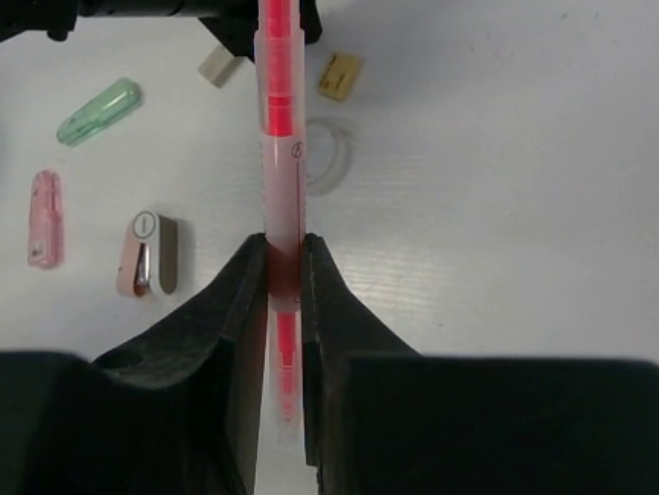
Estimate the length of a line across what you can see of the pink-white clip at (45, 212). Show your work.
True size ≈ 8.7 cm
Opposite edges: (45, 171), (45, 268)
Apparent size = 268 − 171 = 97 px
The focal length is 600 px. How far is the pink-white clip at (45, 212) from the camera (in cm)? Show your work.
Depth = focal length × true size ÷ apparent size = 600 × 8.7 ÷ 97 = 53.8 cm
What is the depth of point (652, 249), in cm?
34.8
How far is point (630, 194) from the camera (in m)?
0.36
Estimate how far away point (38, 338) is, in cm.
48.7
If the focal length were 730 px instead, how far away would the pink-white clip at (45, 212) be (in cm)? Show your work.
Depth = focal length × true size ÷ apparent size = 730 × 8.7 ÷ 97 = 65.5 cm
